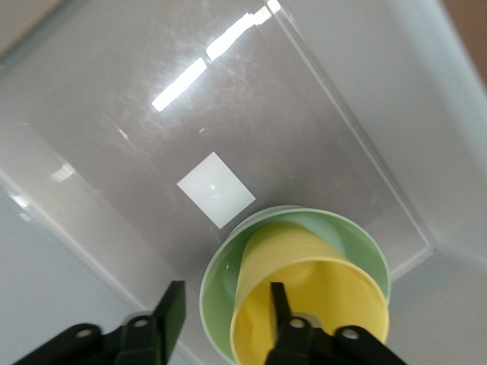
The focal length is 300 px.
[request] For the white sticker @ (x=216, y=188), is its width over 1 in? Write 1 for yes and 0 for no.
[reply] 1
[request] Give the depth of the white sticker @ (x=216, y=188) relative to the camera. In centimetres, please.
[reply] 20.9 cm
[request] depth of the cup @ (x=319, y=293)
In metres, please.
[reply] 0.199 m
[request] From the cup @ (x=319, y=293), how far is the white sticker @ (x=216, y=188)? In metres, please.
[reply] 0.101 m
